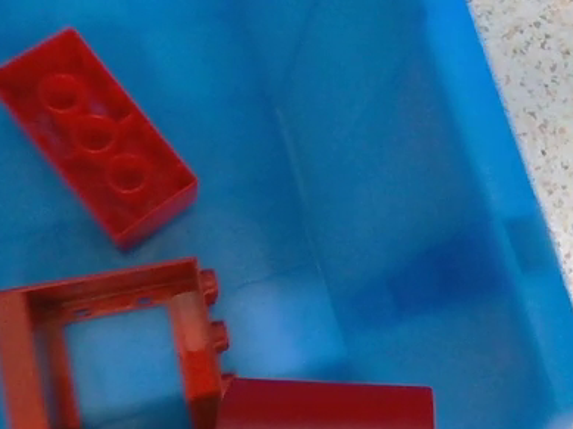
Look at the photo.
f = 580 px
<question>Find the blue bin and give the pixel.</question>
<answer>x=494, y=276</answer>
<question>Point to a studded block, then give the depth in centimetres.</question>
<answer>x=90, y=136, 17.7 centimeters</answer>
